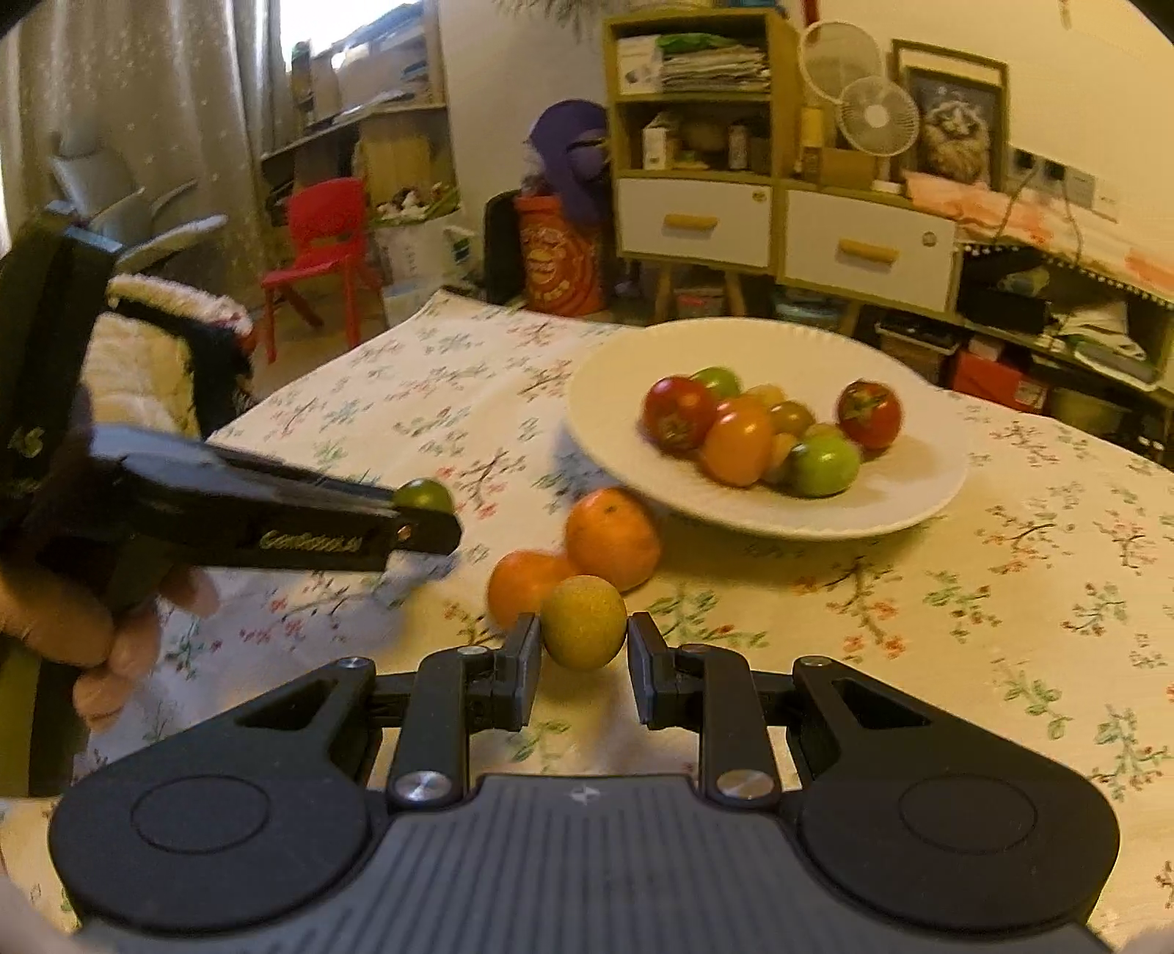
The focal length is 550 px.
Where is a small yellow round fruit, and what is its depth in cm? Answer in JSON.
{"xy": [585, 614], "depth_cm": 13.7}
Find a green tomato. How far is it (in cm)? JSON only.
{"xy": [825, 465], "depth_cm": 23.0}
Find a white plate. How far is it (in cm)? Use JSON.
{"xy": [919, 475], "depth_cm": 22.5}
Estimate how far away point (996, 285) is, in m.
0.776
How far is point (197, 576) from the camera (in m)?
0.146
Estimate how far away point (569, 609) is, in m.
0.138
